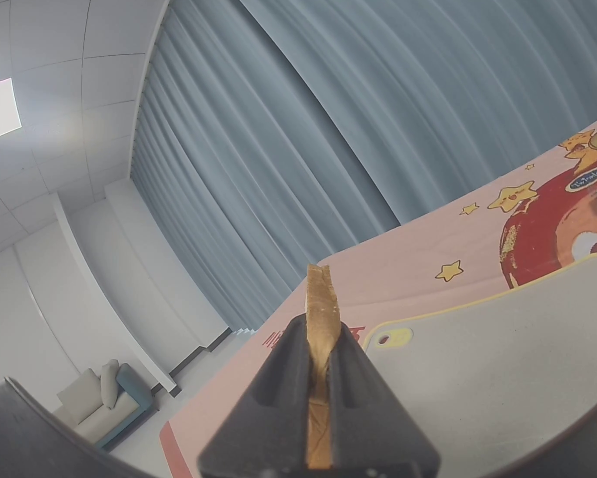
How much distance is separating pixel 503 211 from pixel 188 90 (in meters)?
1.964

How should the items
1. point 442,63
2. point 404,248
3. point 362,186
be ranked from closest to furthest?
point 404,248 → point 442,63 → point 362,186

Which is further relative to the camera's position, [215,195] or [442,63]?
[215,195]

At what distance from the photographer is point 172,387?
7.907ft

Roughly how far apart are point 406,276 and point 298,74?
104.0 centimetres

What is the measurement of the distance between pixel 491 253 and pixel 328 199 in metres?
0.952

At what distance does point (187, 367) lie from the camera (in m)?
3.011

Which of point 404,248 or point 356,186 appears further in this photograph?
point 356,186

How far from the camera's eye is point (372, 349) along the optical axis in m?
0.231

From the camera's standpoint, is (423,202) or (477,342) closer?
(477,342)

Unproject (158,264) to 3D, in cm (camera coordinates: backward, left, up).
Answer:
(-307.0, 205.1, -42.5)

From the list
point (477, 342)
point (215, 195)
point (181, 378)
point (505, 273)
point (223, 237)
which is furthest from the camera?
point (181, 378)

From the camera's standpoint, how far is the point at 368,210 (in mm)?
1021

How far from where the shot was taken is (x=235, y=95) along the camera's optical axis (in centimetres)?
117.6

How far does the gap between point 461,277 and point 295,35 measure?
1.168 metres

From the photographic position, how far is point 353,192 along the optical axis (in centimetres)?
102.9

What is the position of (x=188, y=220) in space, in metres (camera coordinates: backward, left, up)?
(-2.300, 1.171, 0.177)

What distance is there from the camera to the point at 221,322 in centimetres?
328.9

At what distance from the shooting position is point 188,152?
1749mm

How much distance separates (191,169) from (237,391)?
189.3 cm

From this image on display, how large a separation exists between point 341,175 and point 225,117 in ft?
2.923

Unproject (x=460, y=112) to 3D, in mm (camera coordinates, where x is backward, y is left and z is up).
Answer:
(-611, -588, 447)

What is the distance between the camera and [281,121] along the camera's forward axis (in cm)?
107.2
